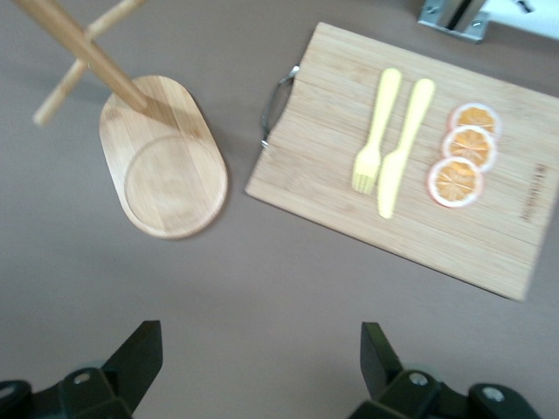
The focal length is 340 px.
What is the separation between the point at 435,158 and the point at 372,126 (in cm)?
8.1

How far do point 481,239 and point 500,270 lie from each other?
1.51 inches

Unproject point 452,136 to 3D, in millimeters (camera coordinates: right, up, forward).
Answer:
(196, 88, 386)

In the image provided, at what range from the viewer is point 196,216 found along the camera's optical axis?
40.6 centimetres

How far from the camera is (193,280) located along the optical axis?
404 millimetres

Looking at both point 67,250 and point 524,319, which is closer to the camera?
point 524,319

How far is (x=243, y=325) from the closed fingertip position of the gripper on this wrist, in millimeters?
240

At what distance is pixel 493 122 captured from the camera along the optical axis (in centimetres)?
38.9

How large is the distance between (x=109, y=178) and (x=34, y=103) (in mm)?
158

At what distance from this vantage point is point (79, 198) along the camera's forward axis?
16.92 inches

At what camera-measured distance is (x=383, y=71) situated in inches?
16.16

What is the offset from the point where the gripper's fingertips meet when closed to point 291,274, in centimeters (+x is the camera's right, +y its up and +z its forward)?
(2.1, -1.0, 23.3)

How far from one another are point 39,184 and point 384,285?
1.484ft

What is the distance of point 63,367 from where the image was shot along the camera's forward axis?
1.307 feet

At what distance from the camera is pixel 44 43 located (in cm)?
47.0

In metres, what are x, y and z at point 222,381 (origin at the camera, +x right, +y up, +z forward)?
(-0.068, -0.192, 0.384)

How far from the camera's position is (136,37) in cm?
46.0

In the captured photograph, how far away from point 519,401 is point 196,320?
35.3cm

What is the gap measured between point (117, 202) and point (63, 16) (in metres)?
0.211

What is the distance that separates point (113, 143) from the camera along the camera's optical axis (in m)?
0.427

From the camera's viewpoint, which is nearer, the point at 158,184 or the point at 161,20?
the point at 158,184

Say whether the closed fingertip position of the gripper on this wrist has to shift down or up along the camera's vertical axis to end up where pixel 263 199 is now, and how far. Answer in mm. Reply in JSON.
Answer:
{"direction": "up", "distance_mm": 78}

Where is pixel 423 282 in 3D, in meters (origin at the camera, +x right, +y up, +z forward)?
(0.161, -0.079, 0.385)

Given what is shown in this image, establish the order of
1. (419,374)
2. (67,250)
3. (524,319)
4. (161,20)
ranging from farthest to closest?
(161,20) → (67,250) → (524,319) → (419,374)

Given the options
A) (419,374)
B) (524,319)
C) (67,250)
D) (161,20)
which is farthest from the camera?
(161,20)

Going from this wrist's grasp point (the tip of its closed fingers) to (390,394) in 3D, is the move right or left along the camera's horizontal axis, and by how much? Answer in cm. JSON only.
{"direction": "right", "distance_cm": 4.2}

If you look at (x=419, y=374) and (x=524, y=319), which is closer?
(x=419, y=374)
